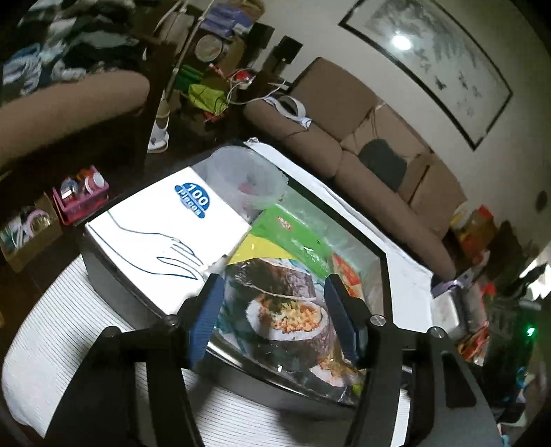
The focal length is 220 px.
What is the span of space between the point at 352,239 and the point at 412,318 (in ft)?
1.177

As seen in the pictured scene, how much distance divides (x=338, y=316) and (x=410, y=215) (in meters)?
1.522

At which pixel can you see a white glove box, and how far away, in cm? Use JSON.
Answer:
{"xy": [163, 235], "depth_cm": 15.5}

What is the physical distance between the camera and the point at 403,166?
135.2 centimetres

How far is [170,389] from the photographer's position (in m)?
0.043

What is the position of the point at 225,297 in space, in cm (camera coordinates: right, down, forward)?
(-3.7, 5.6, 15.4)

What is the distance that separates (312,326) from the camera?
0.183m

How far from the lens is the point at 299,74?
144.6 cm

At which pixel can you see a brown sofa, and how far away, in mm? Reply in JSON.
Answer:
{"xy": [362, 137], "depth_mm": 1340}

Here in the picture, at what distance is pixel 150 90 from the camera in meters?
0.584

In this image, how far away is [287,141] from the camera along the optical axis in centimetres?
103.0

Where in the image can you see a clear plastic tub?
[240,175]

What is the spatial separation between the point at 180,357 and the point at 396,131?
168.2cm

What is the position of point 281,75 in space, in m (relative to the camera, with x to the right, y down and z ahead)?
(0.053, -1.216, 1.481)

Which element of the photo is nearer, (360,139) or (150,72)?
(150,72)

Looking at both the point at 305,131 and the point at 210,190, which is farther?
the point at 305,131

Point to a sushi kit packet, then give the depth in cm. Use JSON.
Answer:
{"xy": [285, 305], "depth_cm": 18.3}

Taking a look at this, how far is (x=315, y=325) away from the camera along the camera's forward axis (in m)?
0.186

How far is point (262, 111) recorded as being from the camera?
102.1 cm

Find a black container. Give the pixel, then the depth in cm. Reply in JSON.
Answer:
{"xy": [386, 267], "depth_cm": 31.9}

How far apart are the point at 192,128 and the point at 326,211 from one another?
48.94 inches

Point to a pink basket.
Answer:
(83, 198)

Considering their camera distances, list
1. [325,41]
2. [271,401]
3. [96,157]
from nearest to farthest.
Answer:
[271,401], [96,157], [325,41]
